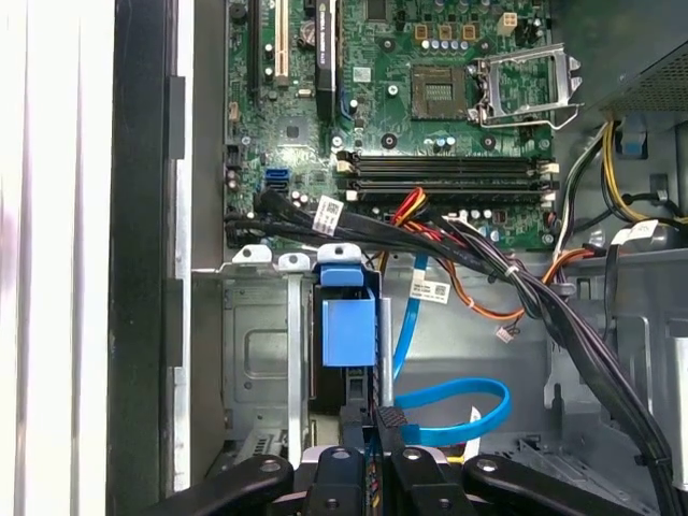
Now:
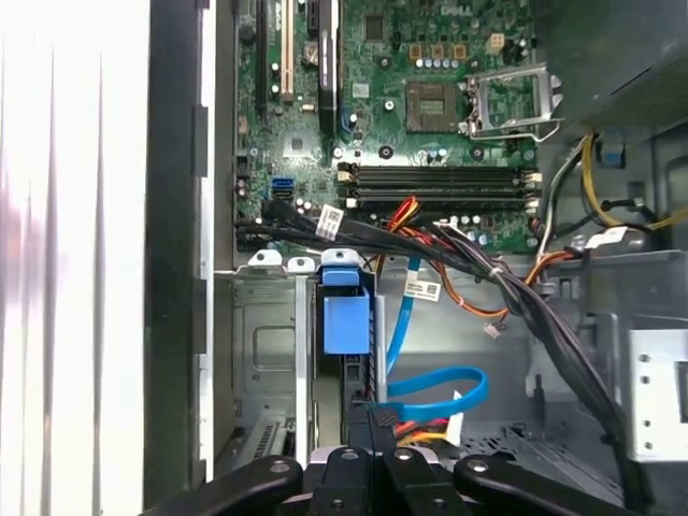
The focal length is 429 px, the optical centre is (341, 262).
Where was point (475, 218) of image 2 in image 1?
[486, 213]
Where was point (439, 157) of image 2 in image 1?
[447, 146]
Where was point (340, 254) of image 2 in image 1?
[339, 250]
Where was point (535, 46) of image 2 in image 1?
[550, 27]
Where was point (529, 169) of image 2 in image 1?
[544, 159]
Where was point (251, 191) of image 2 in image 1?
[242, 184]
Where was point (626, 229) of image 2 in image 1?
[656, 223]
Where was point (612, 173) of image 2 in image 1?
[633, 164]
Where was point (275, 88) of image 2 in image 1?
[269, 71]
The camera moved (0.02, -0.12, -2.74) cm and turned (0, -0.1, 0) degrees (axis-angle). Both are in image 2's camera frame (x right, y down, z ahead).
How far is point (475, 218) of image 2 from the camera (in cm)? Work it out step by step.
In image 1: (486, 213)
Lens distortion: small
Corrected for the turn = (486, 213) rotated by (0, 0.1, 0) degrees = (487, 213)
Parallax in x = 487 - 475 = 12 px
Pixels from centre = 487 - 341 = 146 px
Depth = (focal length * move right - pixels from centre * move ahead) / parallax = (429 * 0.02 - 146 * (-2.74)) / 12 = (8.58 - (-400.04)) / 12 = 408.62 / 12 = 34.1 cm
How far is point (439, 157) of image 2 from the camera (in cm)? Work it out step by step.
In image 1: (447, 146)
Lens distortion: small
Corrected for the turn = (447, 146) rotated by (0, 0.1, 0) degrees = (448, 146)
Parallax in y = 146 - 157 = -11 px
Pixels from centre = 146 - 262 = -116 px
Depth = (focal length * move down - pixels from centre * move ahead) / parallax = (429 * (-0.12) - (-116) * (-2.74)) / (-11) = (-51.48 - 317.84) / (-11) = -369.32 / (-11) = 33.6 cm
